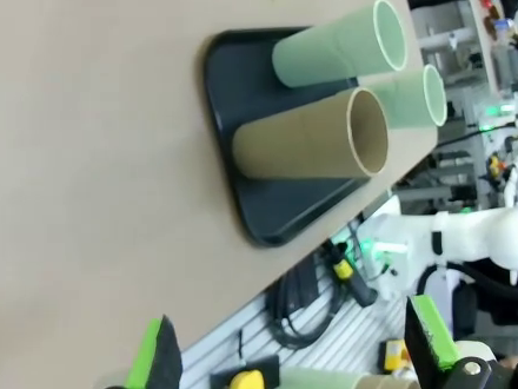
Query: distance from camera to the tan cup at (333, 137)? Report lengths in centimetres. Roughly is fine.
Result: 38cm, roughly.
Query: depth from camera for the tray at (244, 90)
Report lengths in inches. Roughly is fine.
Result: About 20in from the camera.
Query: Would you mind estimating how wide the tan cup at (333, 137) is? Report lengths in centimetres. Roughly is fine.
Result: roughly 7cm
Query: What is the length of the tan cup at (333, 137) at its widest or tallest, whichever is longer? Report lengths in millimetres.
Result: Best guess, 167mm.
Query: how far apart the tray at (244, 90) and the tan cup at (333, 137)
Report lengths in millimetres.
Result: Looks like 167mm.
